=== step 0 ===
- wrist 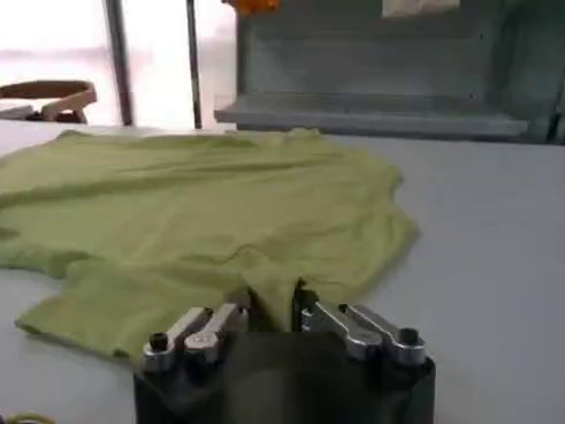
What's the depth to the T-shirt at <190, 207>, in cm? 35.4
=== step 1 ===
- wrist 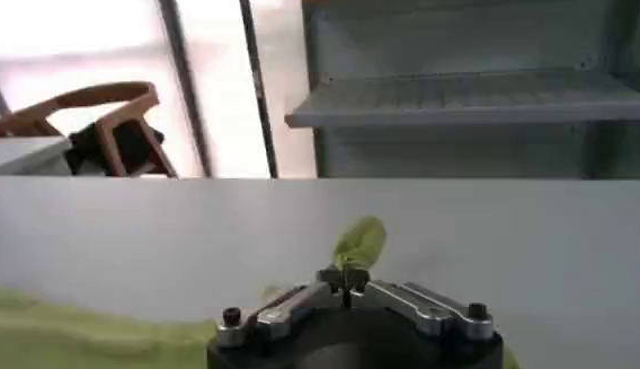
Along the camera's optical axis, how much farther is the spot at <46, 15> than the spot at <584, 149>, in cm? 65.6
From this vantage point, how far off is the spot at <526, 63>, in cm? 115.0
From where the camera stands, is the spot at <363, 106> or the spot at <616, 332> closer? spot at <616, 332>
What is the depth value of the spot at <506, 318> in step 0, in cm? 22.2
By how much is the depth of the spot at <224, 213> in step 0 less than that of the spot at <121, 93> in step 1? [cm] 143.2
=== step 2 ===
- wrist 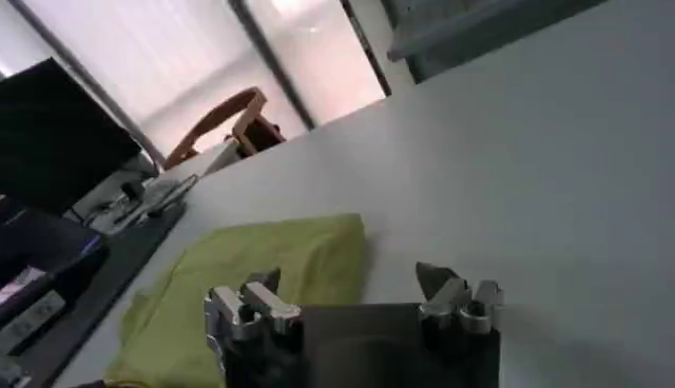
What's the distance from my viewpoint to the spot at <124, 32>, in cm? 190.6
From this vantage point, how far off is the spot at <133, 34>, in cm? 190.4
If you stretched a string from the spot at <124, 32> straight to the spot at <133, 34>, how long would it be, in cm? 5.0
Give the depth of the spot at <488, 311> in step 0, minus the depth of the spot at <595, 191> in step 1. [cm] -14.4
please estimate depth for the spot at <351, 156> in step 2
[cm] 46.3
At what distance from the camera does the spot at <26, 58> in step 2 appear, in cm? 215.6
